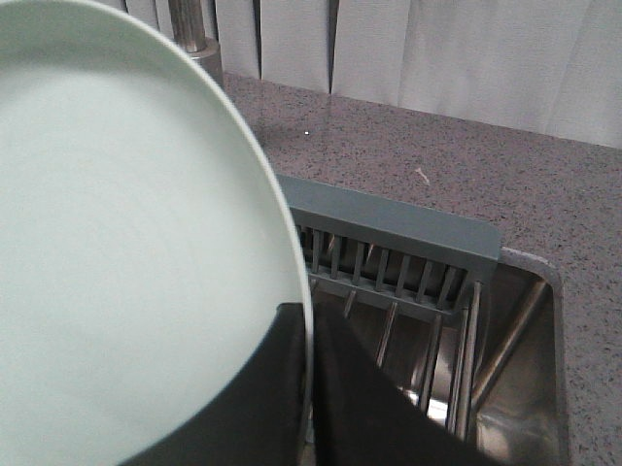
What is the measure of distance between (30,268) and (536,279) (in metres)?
0.31

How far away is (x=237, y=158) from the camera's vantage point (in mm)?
139

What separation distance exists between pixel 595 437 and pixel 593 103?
0.30 meters

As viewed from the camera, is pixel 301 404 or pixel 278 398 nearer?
pixel 278 398

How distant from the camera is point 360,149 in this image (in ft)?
1.42

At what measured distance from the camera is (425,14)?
43.0cm

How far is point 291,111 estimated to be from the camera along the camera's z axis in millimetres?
483

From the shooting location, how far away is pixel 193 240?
0.15 m

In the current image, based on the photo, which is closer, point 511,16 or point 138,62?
point 138,62

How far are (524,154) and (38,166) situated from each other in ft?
1.30

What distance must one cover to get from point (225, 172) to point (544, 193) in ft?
1.08

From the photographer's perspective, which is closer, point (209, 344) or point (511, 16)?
point (209, 344)

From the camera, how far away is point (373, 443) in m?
0.06

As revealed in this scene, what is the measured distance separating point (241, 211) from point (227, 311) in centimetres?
3.0

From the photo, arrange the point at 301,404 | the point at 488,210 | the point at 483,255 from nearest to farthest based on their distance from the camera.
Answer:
the point at 301,404 → the point at 483,255 → the point at 488,210

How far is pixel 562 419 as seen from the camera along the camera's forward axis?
0.822 feet

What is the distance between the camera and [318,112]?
482 mm

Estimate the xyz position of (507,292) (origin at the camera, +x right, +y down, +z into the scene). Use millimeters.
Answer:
(138, 49, 346)

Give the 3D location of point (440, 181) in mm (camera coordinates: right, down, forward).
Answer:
(104, -37, 401)

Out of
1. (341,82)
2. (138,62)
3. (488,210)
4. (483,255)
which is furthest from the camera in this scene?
(341,82)

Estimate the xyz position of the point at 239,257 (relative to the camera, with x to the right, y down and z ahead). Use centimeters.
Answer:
(-2.3, 1.0, 14.3)

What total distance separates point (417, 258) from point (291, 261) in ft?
0.78

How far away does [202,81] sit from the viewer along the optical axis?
0.416ft
